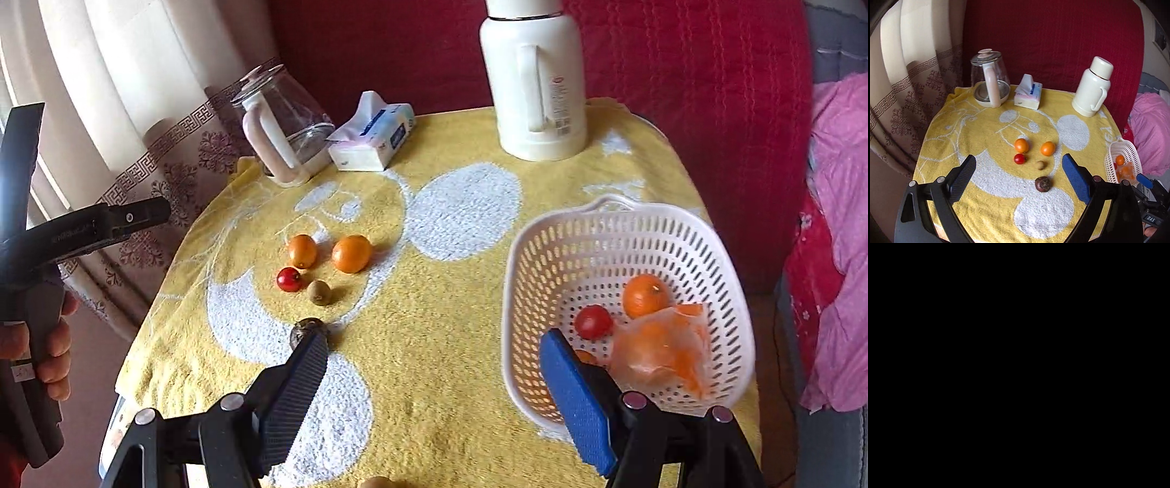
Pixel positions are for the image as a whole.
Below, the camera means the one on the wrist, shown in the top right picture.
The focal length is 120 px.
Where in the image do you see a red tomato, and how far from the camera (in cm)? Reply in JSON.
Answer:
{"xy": [1020, 159], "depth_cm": 28.4}

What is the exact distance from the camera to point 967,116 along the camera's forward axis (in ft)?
1.250

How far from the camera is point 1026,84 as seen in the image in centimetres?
44.5

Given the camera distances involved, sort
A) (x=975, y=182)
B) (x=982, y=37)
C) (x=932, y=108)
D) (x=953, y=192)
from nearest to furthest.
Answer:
1. (x=953, y=192)
2. (x=975, y=182)
3. (x=932, y=108)
4. (x=982, y=37)

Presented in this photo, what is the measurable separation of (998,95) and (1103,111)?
49.0cm

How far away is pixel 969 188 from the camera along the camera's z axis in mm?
239

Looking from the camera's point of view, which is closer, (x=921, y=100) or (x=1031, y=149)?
(x=1031, y=149)

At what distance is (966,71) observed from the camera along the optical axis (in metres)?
0.901

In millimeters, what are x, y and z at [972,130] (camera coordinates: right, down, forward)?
(-150, 23, 350)

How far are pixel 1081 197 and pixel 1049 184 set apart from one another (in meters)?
0.202

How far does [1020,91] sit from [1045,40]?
59.1 centimetres

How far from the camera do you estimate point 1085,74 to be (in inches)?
13.69

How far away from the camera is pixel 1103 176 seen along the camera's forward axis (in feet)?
0.857

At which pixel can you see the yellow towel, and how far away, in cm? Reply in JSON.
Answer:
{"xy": [982, 131], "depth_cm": 35.3}

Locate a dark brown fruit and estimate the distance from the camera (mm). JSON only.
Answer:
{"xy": [1043, 184], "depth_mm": 240}

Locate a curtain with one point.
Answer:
(907, 84)

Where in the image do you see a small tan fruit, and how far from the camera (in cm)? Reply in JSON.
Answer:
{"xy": [1041, 164], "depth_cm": 27.3}

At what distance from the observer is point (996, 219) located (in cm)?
19.2

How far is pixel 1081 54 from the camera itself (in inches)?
26.76

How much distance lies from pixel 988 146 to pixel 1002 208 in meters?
0.180

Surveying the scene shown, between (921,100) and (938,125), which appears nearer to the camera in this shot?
(938,125)

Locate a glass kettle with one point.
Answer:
(990, 82)

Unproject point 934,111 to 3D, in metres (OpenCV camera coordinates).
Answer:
(-0.582, -0.082, 0.640)
